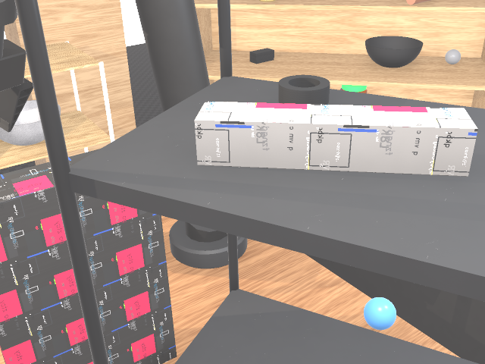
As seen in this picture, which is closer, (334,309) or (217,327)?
(217,327)

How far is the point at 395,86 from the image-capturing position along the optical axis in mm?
1398

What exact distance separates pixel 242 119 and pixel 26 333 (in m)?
0.332

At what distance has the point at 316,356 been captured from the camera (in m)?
0.651

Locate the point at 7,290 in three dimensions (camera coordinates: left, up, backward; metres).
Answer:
(0.226, -0.105, -0.507)

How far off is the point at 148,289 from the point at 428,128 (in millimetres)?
371

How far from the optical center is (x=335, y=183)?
380 mm

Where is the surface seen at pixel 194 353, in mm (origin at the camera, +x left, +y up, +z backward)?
(60, -214, -660)

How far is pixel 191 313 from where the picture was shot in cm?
74.7

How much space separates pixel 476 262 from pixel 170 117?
0.306 meters

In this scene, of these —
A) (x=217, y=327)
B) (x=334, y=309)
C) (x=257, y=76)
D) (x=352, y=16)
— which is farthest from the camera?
(x=352, y=16)

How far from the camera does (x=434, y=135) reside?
0.373 m

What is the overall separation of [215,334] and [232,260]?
0.344 ft

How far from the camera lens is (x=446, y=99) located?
1.665 m

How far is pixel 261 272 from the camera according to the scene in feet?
2.706

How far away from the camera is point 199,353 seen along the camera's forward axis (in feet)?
2.160

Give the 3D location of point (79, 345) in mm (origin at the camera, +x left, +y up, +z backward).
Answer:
(180, -180, -581)

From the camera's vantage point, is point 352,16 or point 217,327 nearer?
point 217,327

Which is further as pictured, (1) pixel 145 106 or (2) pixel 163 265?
(1) pixel 145 106

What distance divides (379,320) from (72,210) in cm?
44.3

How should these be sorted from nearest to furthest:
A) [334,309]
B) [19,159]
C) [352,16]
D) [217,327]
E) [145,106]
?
1. [217,327]
2. [334,309]
3. [19,159]
4. [352,16]
5. [145,106]

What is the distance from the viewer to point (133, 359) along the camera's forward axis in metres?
0.635

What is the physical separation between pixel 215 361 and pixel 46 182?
305mm
